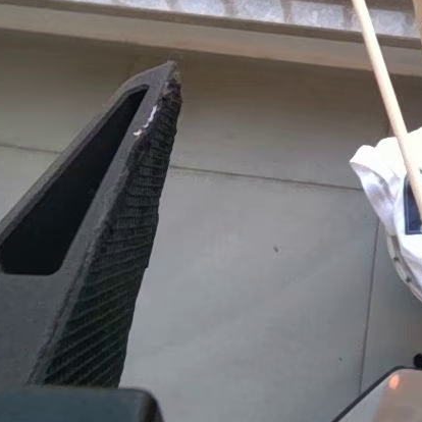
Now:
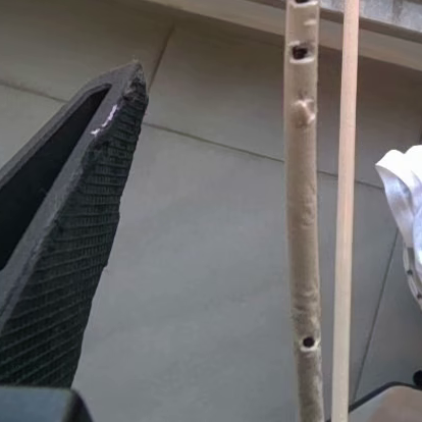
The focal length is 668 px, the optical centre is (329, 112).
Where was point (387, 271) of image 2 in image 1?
[373, 267]
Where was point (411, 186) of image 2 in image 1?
[386, 176]
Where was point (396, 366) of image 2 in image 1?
[395, 353]
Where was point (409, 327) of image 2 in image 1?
[401, 314]
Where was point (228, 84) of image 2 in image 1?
[195, 109]
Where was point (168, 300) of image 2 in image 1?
[164, 327]
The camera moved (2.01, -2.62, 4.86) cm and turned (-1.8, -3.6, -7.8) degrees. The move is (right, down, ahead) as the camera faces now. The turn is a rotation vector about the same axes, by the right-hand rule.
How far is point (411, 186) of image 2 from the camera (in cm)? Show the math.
In image 1: (386, 176)
Lens distortion: small
Corrected for the turn = (386, 176) rotated by (1.8, 3.6, 7.8) degrees = (420, 165)
Parallax in y = 165 - 186 = -21 px
Pixels from centre = 165 - 112 = 53 px
Depth = (focal length * move down - pixels from centre * move ahead) / parallax = (668 * (-2.62) - 53 * 4.86) / (-21) = (-1750.16 - 257.58) / (-21) = -2007.74 / (-21) = 95.6 cm
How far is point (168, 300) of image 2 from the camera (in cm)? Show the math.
In image 1: (164, 327)
Lens distortion: small
Corrected for the turn = (164, 327) rotated by (1.8, 3.6, 7.8) degrees = (184, 280)
Parallax in y = 280 - 300 = -20 px
Pixels from centre = 280 - 112 = 168 px
Depth = (focal length * move down - pixels from centre * move ahead) / parallax = (668 * (-2.62) - 168 * 4.86) / (-20) = (-1750.16 - 816.48) / (-20) = -2566.64 / (-20) = 128.3 cm
